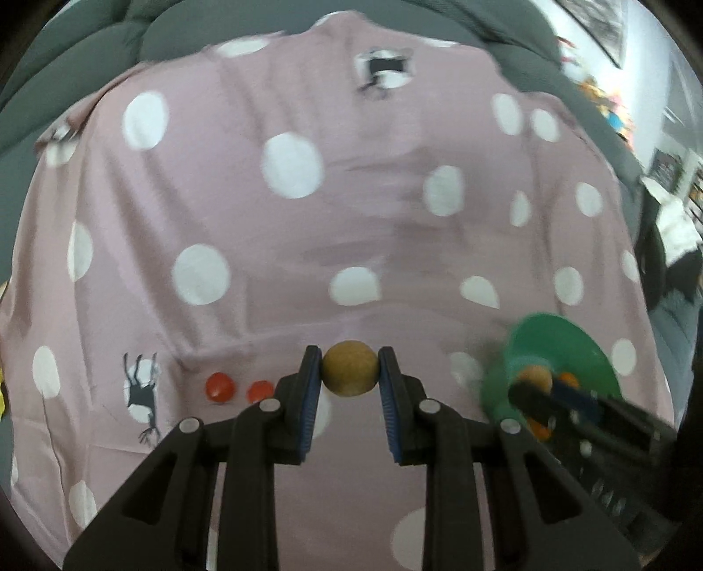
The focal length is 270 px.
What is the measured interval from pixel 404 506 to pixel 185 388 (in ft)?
0.779

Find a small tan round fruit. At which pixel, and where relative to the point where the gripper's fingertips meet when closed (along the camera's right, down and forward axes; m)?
[350,369], offset (0.000, -0.003, -0.029)

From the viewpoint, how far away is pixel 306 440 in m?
0.073

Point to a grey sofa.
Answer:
[131, 31]

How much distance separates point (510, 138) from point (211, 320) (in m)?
0.464

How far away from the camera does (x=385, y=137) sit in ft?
0.872

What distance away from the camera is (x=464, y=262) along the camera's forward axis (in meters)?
0.401

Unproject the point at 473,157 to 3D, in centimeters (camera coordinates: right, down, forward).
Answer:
(16.2, -17.2, 30.4)

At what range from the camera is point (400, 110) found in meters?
0.258

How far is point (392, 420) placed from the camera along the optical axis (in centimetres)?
7.7

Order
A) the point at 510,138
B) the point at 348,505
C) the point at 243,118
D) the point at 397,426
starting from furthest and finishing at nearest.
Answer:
the point at 510,138 → the point at 243,118 → the point at 348,505 → the point at 397,426

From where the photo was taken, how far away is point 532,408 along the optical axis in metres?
0.109

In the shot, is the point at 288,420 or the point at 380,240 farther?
the point at 380,240

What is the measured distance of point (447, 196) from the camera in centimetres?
32.5

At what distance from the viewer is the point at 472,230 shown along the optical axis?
1.247 ft

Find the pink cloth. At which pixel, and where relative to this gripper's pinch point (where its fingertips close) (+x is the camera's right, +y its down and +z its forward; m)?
(307, 237), offset (-0.052, -0.093, 0.178)

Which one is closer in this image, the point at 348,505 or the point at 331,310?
the point at 348,505

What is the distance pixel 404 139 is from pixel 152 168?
28.6 centimetres

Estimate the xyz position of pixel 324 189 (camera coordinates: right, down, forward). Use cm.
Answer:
(-3.0, -10.6, 27.9)

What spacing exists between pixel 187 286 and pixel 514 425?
11.86 inches
